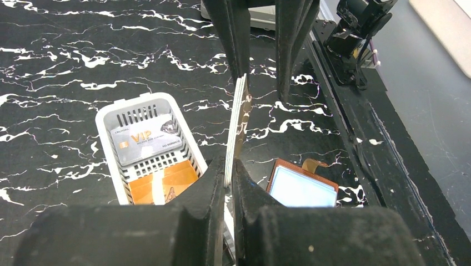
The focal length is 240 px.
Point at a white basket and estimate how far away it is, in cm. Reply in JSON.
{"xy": [128, 112], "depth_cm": 33.8}
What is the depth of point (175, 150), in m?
0.350
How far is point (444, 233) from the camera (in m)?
0.370
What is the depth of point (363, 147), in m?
0.427
